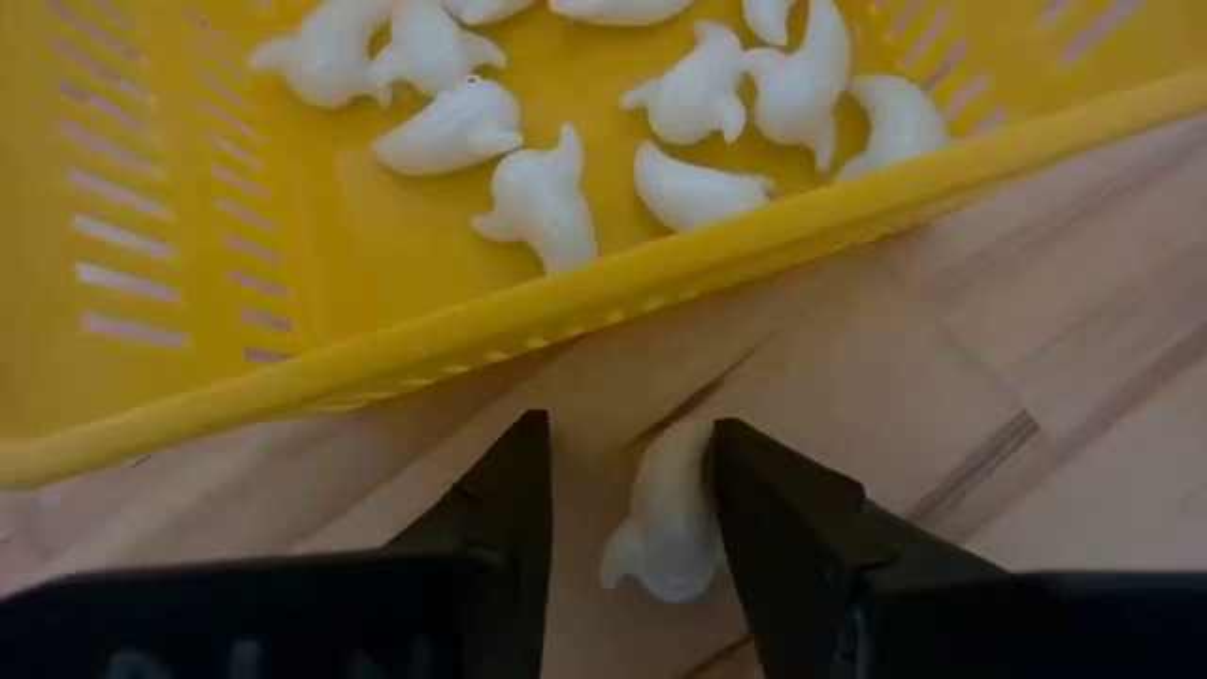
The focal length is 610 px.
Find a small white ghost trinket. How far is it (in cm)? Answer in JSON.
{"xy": [661, 513], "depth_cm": 9.7}
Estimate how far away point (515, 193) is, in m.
0.103
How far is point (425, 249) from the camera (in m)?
0.109
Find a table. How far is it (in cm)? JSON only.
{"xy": [1057, 380], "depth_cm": 10.0}
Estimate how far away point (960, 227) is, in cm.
10.6
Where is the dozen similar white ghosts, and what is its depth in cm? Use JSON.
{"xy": [538, 195], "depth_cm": 10.3}
